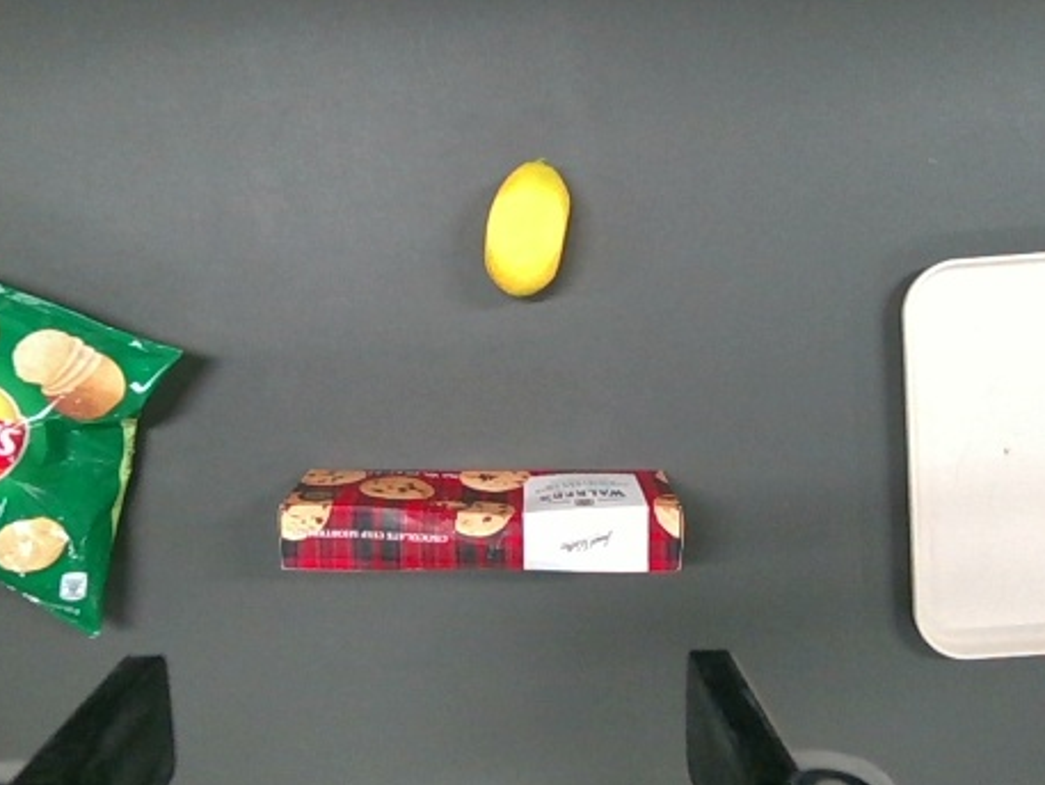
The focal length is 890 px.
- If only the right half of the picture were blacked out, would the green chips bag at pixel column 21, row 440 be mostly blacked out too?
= no
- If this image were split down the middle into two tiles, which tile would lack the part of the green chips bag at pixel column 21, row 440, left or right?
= right
